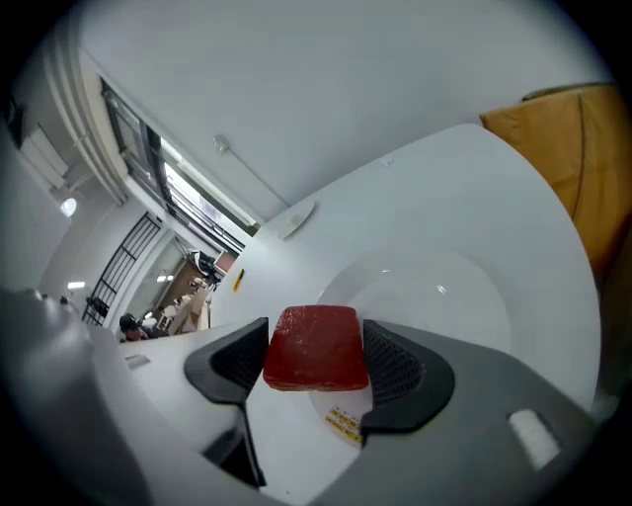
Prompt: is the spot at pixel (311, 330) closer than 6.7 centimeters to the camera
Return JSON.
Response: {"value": false}

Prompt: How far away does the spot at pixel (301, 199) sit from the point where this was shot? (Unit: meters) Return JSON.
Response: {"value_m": 0.740}

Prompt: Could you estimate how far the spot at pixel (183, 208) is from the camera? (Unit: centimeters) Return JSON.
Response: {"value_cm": 217.1}

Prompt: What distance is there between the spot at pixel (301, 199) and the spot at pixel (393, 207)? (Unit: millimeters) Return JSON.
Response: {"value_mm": 620}

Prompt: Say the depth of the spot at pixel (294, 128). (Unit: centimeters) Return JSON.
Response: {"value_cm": 45.4}

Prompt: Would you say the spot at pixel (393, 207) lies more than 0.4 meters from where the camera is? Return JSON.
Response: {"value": false}

